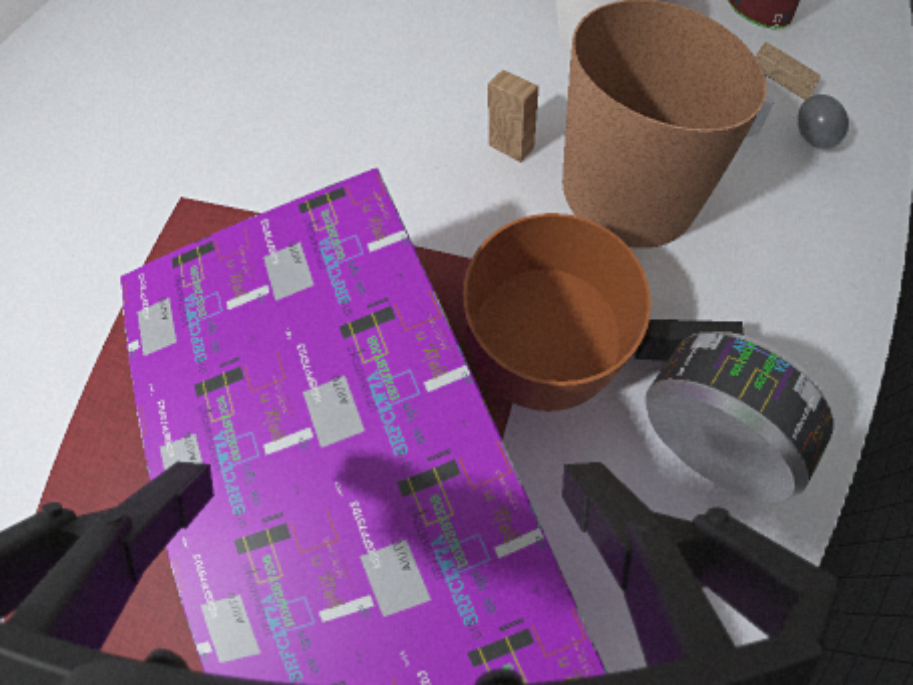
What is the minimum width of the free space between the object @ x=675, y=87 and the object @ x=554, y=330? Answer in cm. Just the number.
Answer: 2.6
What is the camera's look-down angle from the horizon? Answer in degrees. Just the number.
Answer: 69
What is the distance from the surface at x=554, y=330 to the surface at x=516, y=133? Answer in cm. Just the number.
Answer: 11.9
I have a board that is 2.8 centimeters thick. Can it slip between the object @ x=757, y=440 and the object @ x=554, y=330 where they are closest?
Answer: no
